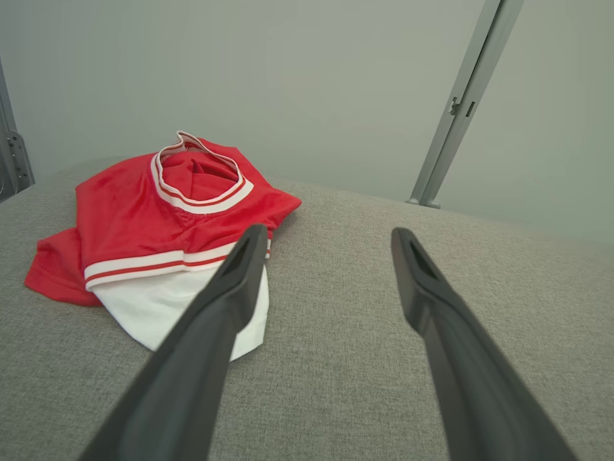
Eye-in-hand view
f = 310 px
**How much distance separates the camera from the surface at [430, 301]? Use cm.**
8.0 centimeters.

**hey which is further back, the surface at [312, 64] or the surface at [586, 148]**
The surface at [586, 148].

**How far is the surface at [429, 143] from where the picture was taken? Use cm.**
68.6 centimeters.

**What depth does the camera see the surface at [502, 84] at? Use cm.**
59.6 centimeters.

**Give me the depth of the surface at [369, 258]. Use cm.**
30.2 centimeters.

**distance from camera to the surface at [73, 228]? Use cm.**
24.4 centimeters.

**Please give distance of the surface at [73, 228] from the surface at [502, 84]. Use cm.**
73.6 centimeters.

